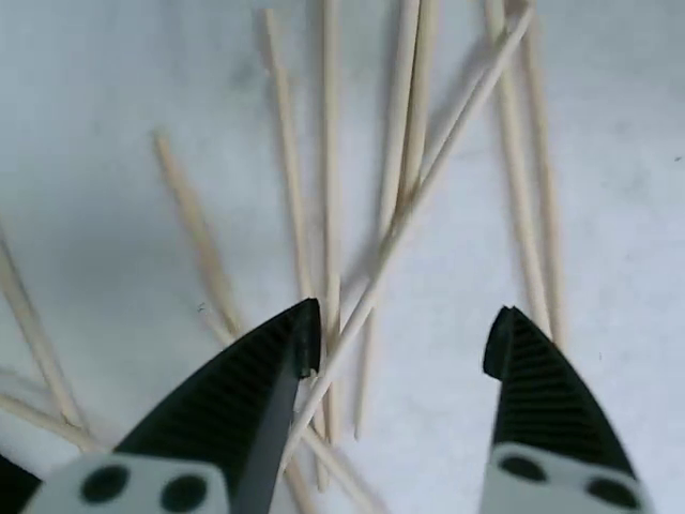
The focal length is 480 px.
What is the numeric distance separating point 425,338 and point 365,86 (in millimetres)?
106

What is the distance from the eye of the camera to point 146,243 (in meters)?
0.194

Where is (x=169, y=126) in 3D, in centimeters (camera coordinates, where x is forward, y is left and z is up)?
(18.2, 6.2, 4.6)

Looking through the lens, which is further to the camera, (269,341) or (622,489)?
(269,341)

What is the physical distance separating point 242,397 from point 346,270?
106 mm

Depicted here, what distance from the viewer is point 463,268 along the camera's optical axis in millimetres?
198

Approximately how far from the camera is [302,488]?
22.8 centimetres

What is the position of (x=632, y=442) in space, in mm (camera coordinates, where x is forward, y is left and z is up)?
(221, -134, -87)

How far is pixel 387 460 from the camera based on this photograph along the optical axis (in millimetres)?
224

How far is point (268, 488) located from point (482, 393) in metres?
0.141

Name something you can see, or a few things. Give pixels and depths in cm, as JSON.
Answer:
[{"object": "crossed chopsticks", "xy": [401, 214], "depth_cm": 19.2}]

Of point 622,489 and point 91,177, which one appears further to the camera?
point 91,177

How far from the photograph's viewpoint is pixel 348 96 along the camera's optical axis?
0.180 m

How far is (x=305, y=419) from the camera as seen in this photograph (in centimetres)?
21.7

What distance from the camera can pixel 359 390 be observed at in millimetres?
214

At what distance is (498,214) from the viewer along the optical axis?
7.53 inches

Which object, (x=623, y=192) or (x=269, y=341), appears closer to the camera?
(x=269, y=341)

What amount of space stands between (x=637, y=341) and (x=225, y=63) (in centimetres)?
20.0
